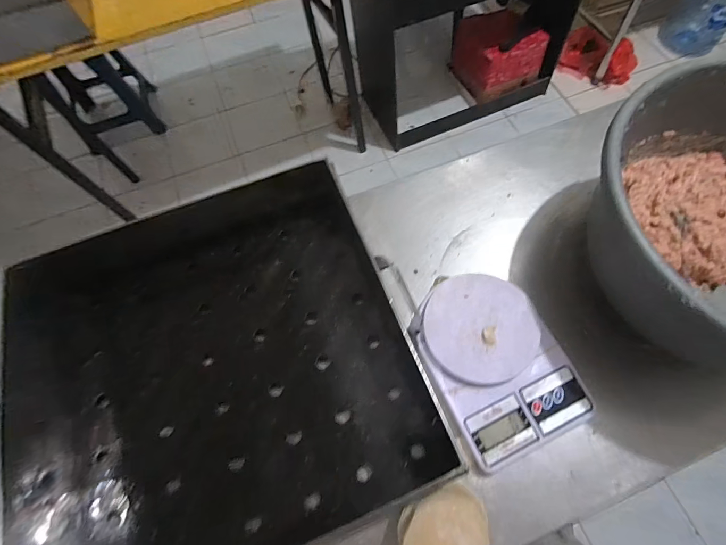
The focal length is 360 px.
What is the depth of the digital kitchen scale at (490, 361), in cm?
42.5
